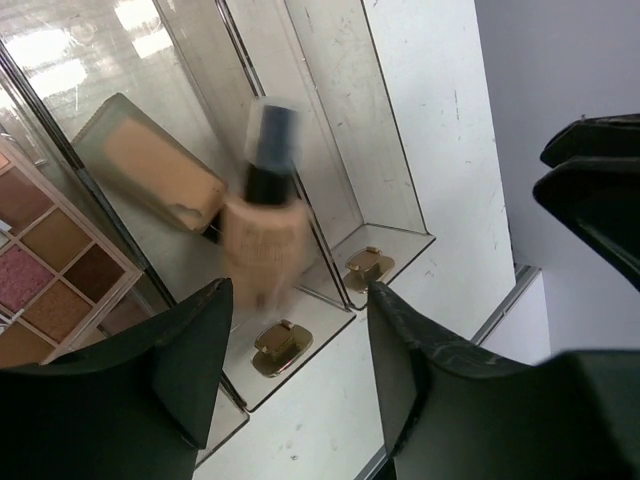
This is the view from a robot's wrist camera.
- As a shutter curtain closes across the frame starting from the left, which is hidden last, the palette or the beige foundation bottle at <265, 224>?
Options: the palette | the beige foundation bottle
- the beige foundation bottle
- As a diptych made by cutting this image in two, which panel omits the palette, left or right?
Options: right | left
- right
